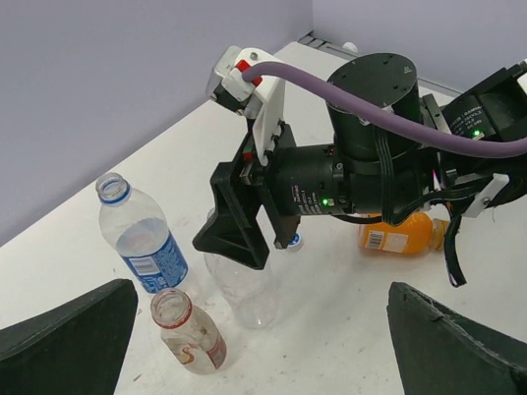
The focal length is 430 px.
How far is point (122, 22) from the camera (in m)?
0.657
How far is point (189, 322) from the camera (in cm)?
43.0
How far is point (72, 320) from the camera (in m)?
0.105
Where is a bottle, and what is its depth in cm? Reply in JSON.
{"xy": [192, 336], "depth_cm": 44.5}
